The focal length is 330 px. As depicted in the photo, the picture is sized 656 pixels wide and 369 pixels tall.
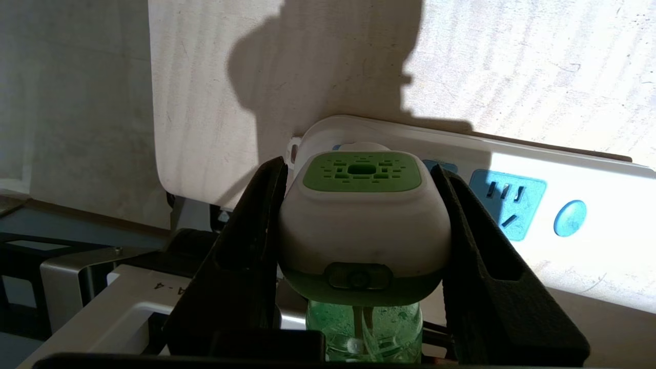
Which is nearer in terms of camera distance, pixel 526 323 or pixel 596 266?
pixel 526 323

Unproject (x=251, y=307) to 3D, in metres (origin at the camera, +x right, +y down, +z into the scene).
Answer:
(-0.016, 0.026, 0.069)

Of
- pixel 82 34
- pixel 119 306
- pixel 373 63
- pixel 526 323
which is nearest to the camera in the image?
pixel 526 323

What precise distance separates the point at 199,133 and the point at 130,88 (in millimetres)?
1125

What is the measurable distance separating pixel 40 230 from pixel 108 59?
0.786 metres

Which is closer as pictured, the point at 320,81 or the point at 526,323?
the point at 526,323

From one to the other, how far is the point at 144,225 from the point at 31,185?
1.724 feet

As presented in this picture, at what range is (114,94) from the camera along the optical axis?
44.68 inches

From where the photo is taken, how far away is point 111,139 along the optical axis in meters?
1.220

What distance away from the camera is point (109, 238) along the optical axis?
4.415 ft

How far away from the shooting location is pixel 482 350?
72 mm

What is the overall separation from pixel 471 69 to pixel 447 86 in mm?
14

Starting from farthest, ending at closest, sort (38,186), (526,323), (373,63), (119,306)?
(38,186)
(119,306)
(373,63)
(526,323)

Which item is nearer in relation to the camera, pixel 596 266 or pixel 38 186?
pixel 596 266

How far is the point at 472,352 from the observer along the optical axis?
7.6 cm

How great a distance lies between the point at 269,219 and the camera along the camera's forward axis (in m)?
0.093

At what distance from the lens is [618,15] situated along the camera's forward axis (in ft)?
0.502

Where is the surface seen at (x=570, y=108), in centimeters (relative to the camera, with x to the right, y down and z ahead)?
(12.9, -4.1, 17.3)

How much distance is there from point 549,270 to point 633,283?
5.7 centimetres

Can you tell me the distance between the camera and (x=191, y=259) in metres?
0.490

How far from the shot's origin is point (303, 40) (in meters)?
0.174

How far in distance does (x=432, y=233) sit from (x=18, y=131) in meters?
1.733

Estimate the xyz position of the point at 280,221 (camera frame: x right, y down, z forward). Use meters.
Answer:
(-0.013, 0.010, 0.091)
